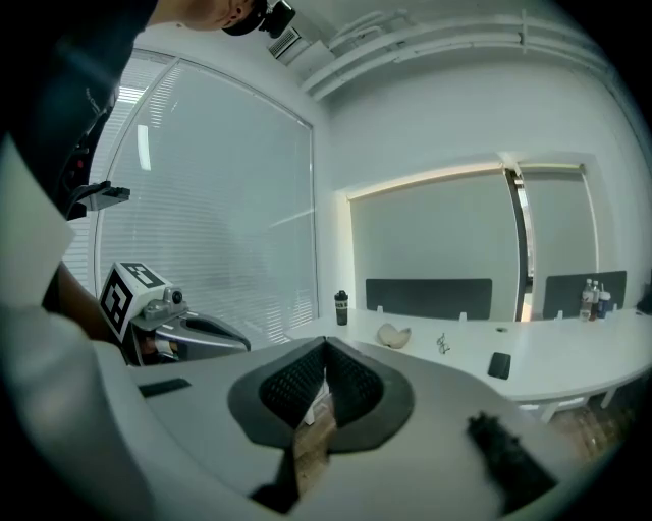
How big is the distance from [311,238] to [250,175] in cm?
57.5

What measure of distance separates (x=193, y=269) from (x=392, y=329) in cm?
99.4

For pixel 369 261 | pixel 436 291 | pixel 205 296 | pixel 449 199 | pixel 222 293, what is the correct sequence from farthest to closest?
pixel 369 261 > pixel 449 199 > pixel 436 291 > pixel 222 293 > pixel 205 296

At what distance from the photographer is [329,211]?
4.096 ft

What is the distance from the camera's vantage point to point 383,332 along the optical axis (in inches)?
26.39

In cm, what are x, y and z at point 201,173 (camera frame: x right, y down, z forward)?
(-61.0, -41.4, 56.4)

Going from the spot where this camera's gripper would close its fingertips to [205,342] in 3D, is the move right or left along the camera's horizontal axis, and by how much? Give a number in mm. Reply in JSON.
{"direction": "left", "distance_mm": 127}

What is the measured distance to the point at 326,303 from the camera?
1.153 metres

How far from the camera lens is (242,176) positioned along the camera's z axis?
734 mm

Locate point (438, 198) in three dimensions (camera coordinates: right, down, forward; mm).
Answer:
(816, -439, 941)

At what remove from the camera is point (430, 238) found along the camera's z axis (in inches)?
39.00

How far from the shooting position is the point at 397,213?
3.738 ft

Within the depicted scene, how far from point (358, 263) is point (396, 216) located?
1.704 ft

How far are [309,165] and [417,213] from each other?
0.926m

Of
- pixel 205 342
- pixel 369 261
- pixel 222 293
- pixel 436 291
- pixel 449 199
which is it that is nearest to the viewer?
pixel 205 342

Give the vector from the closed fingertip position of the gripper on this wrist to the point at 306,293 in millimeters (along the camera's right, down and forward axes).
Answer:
(-138, 187, 929)

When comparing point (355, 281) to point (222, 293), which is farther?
point (355, 281)

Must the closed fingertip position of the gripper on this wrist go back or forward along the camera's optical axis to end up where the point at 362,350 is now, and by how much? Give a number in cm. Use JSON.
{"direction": "back", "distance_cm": 2.0}

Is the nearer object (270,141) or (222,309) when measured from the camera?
(222,309)

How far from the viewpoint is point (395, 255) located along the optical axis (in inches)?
45.39

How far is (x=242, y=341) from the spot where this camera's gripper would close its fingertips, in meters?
0.129

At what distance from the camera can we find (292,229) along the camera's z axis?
3.228ft

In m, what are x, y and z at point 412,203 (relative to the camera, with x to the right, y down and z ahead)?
(0.659, -0.433, 1.068)

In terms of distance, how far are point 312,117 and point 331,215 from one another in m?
1.029

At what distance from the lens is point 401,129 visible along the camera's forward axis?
3.126 ft

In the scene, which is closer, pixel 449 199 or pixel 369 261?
pixel 449 199

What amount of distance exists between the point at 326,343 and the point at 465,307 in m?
1.005
